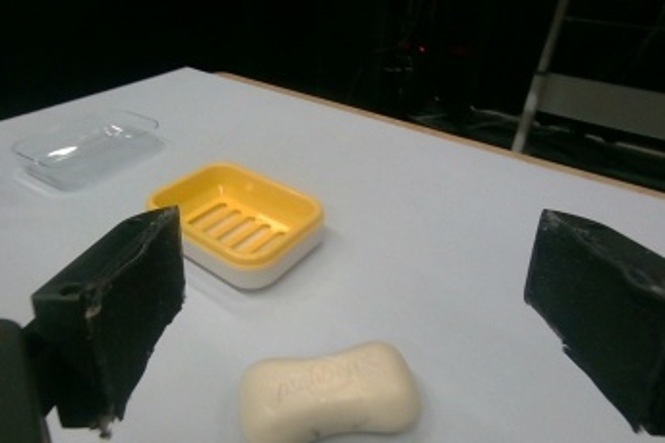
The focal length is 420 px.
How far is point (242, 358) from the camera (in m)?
0.257
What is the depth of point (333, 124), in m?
0.556
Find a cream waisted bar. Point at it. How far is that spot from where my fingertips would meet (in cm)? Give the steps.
Where the fingertips would meet: pixel (345, 242), depth ≈ 11.2 cm
Cream waisted bar: pixel (329, 397), depth ≈ 20.4 cm
Ahead = object depth - fingertip depth = 20.4 - 11.2 = 9.2 cm
Right of the fingertips ≈ 0.0 cm
Down from the fingertips ≈ 8.2 cm
Total distance = sqrt(ahead^2 + right^2 + down^2) = sqrt(9.2^2 + 0.0^2 + 8.2^2) = 12.3 cm
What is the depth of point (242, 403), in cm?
21.2
